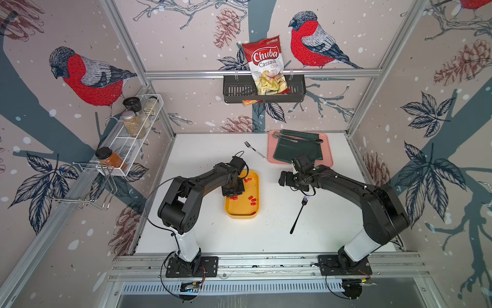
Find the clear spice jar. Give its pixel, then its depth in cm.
(151, 103), 87.7 cm
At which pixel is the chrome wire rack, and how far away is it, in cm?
(83, 185), 58.3 cm
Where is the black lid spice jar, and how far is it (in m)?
(133, 103), 0.748 m
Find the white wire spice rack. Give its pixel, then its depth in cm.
(116, 160), 63.8 cm
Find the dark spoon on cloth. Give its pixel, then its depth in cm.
(277, 134), 120.9 cm
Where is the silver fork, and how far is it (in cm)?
(263, 157), 110.1 cm
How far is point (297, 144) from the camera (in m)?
1.17
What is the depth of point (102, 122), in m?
0.72
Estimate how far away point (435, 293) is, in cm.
69.6
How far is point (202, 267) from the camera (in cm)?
74.3
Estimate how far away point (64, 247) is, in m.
0.58
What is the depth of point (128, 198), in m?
0.86
